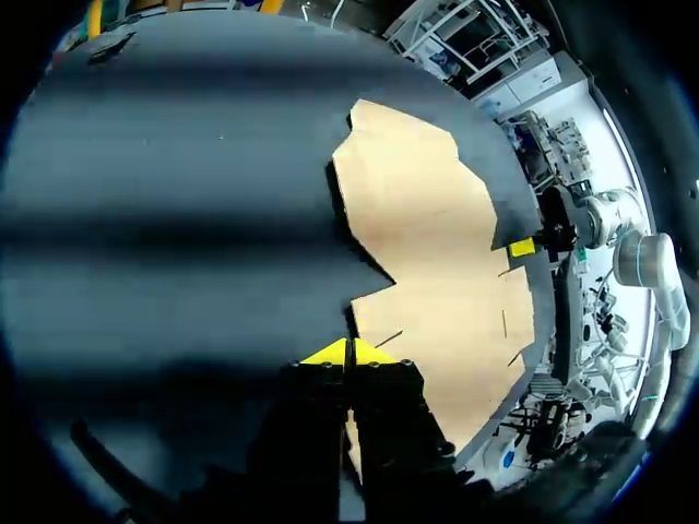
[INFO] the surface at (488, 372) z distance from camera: 0.220 meters
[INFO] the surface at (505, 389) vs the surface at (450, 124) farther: the surface at (450, 124)
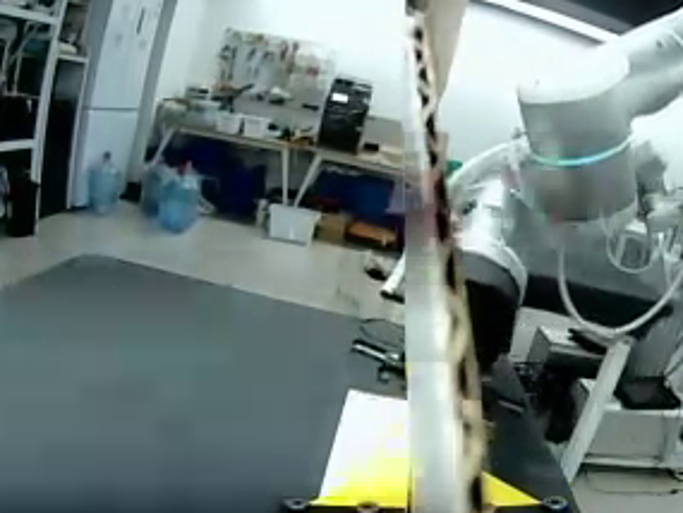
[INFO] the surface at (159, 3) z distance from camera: 4.059 meters
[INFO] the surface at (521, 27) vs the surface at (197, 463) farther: the surface at (521, 27)
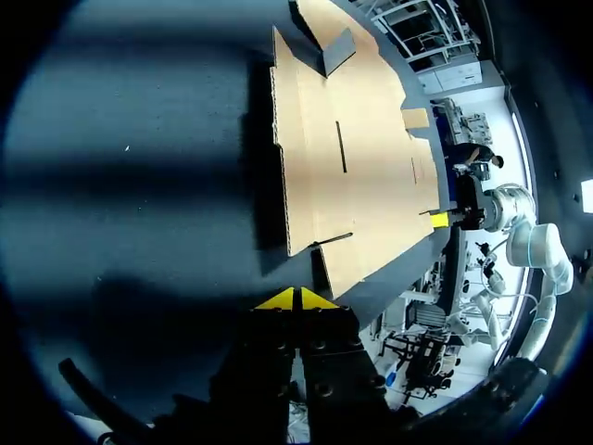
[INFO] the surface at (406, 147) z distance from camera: 0.246 meters
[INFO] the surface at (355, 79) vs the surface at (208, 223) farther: the surface at (355, 79)
